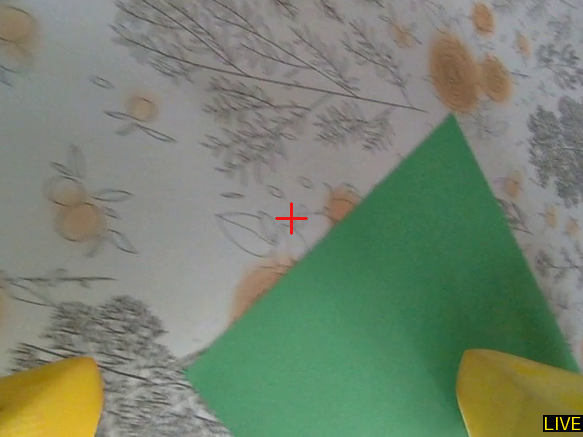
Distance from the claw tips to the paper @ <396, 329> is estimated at 11.1 cm.
